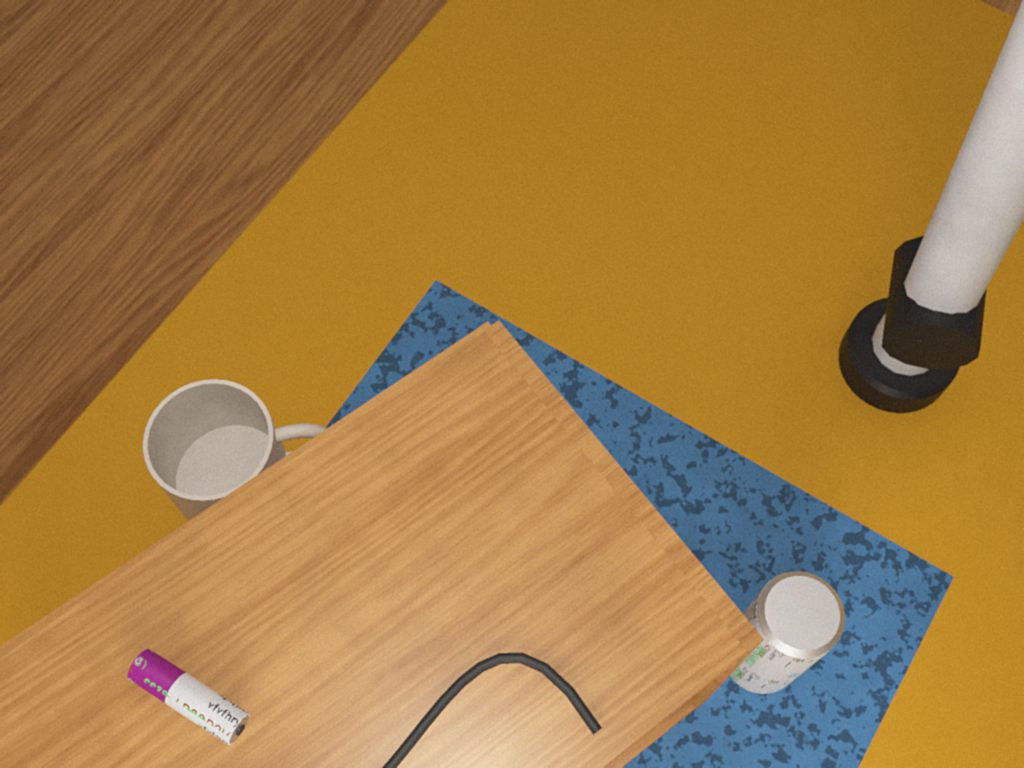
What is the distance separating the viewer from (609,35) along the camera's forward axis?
1076 mm

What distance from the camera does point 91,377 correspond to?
1.91 m

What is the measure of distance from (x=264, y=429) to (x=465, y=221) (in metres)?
0.24

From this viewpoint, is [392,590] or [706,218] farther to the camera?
[706,218]

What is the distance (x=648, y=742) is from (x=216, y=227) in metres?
1.41

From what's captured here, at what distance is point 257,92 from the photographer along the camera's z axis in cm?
212.5

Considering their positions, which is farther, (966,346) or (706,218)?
(706,218)

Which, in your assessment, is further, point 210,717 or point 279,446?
point 279,446

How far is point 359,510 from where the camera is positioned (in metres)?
0.69

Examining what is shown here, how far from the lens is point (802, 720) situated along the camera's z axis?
844 mm

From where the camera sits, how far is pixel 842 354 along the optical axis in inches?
36.93

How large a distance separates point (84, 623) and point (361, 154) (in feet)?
1.62

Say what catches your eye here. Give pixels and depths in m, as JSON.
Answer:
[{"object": "battery", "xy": [188, 696], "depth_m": 0.630}, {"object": "can", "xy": [790, 630], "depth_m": 0.734}]

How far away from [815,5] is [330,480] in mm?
668

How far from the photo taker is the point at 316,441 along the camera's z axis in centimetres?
70.5

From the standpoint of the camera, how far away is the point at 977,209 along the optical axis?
28.03 inches

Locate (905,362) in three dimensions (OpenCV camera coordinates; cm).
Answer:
(27.8, -1.5, 87.2)

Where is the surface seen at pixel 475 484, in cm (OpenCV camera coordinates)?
(-2.1, 5.7, 69.6)
